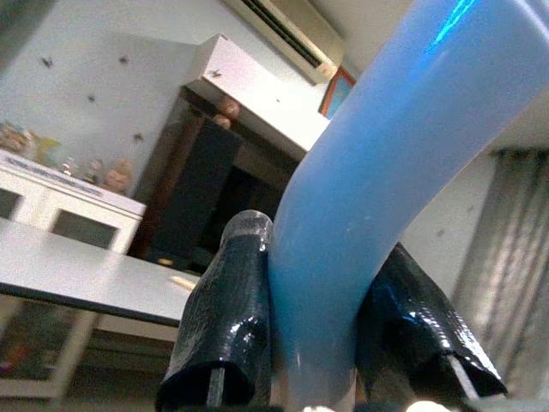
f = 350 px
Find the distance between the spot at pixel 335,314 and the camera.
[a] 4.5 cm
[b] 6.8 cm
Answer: b
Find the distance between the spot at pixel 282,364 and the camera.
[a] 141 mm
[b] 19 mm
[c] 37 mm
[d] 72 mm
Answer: d
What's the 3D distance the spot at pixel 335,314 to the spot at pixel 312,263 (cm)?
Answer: 1.2 cm.
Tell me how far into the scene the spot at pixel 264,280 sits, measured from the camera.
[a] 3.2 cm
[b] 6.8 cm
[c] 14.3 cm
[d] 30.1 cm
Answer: b
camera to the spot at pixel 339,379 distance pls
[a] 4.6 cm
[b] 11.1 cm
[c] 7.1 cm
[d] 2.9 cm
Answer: c
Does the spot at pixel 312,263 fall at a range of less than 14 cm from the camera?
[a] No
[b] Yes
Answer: b
